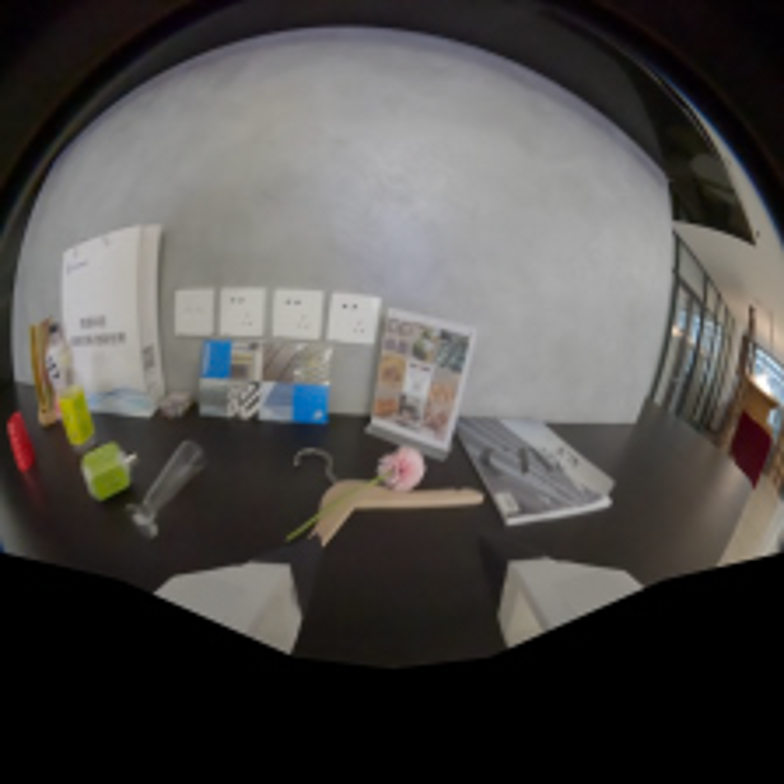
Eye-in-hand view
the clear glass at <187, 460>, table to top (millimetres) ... 40
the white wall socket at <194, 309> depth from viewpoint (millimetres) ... 455
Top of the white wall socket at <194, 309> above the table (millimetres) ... 216
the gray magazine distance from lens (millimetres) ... 463
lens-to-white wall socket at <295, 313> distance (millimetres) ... 496
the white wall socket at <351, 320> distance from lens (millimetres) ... 519
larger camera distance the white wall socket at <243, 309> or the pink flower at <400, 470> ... white wall socket
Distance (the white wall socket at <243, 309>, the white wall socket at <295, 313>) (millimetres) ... 97
